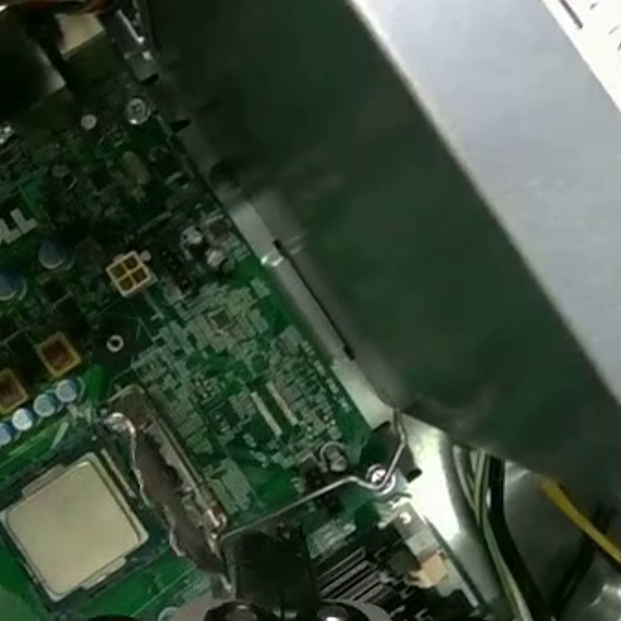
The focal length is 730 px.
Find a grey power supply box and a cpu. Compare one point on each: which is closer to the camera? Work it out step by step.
Grey power supply box: at (524, 135), depth ≈ 8.1 cm
Cpu: at (76, 522), depth ≈ 20.7 cm
Compare the depths: 8.1 < 20.7
Answer: grey power supply box
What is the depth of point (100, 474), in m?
0.21
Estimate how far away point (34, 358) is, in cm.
21.5
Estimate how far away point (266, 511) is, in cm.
21.5
